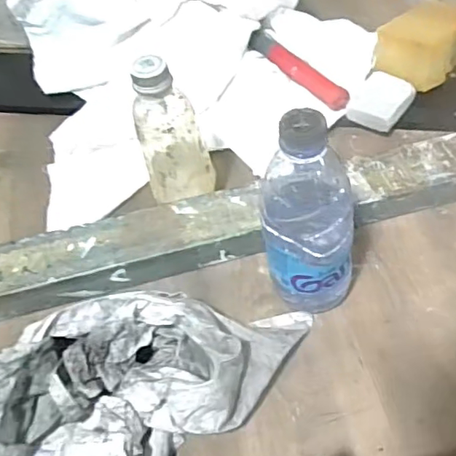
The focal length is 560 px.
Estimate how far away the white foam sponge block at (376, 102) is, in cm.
60.9
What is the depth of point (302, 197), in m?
0.39
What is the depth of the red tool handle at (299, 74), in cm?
63.6
